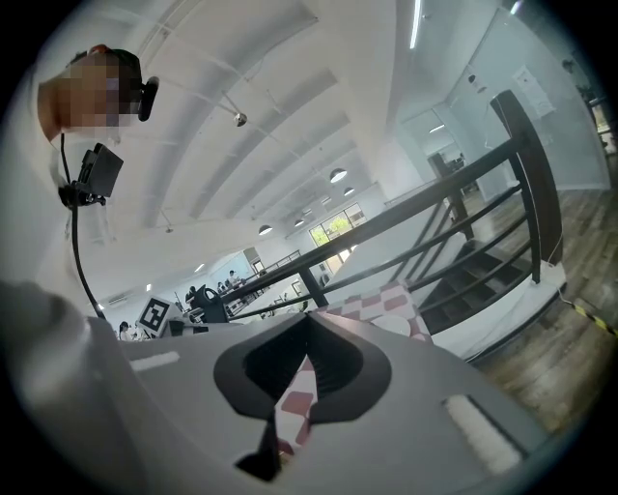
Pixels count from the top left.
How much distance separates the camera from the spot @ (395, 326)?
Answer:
38 cm
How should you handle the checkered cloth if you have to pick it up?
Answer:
Pinch it gently by an edge and lift it slowly so it doesn't drag other things along.
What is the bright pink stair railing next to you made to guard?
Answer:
The railing is dark, not pink; it guards the stairs.
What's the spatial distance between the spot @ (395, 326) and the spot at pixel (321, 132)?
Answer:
503 cm
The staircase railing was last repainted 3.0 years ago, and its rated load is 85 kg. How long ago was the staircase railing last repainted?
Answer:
It was last repainted 3.0 years ago.
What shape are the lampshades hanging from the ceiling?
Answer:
The hanging lampshades are rounded domes.
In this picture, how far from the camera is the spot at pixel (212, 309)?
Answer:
101 cm
